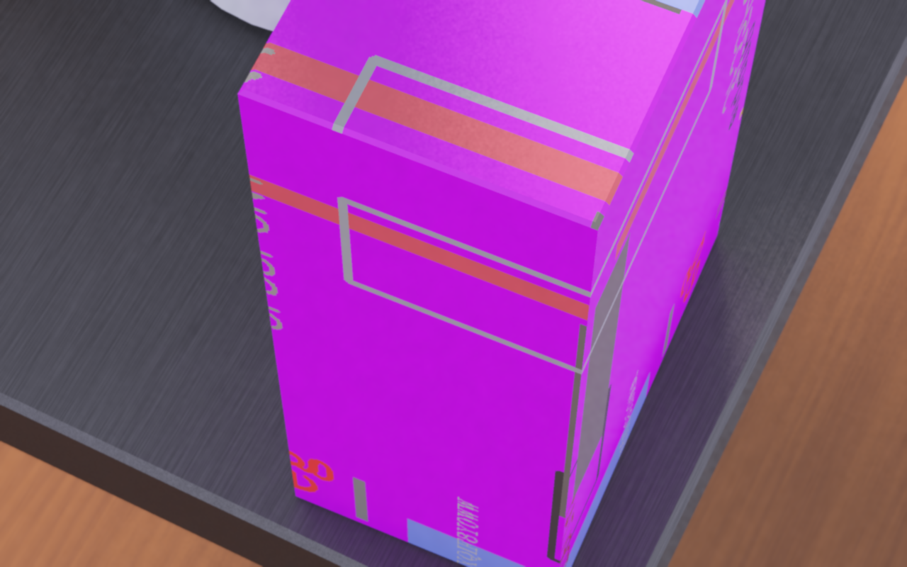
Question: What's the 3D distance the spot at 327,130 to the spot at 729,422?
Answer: 20.0 centimetres

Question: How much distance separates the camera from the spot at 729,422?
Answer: 56.8 centimetres

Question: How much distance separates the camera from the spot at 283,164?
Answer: 41.2 centimetres

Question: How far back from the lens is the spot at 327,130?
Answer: 39.6 centimetres

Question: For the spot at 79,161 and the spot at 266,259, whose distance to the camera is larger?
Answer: the spot at 79,161

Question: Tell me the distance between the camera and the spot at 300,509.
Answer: 54.9 centimetres

